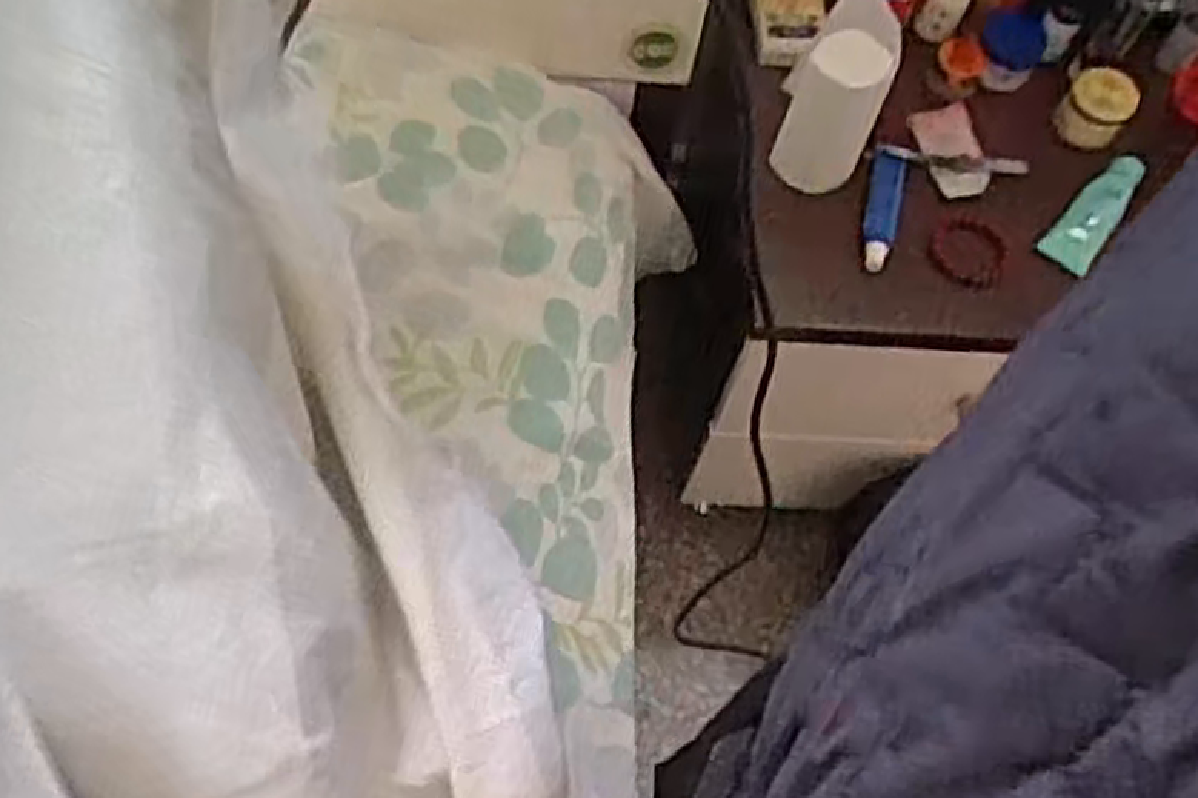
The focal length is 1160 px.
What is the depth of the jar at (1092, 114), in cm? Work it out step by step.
Edge pixels: (1055, 109), (1138, 108)
Actual size ≈ 7.4 cm
Size in pixels = √((1138 - 1055)² + (109 - 108)²) = 83 px
Depth = focal length × actual size / size in pixels = 1160 × 7.4 / 83 = 103.4 cm
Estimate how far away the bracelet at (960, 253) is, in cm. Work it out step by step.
Edge pixels: (925, 253), (1006, 253)
Actual size ≈ 7.0 cm
Size in pixels = 1006 - 925 = 81 px
Depth = focal length × actual size / size in pixels = 1160 × 7.0 / 81 = 100.2 cm
